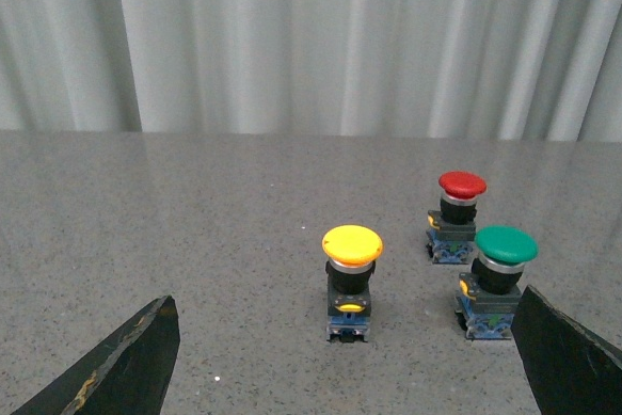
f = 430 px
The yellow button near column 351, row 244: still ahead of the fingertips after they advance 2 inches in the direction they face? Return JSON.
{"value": true}
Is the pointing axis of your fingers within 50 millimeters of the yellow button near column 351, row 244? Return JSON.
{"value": false}
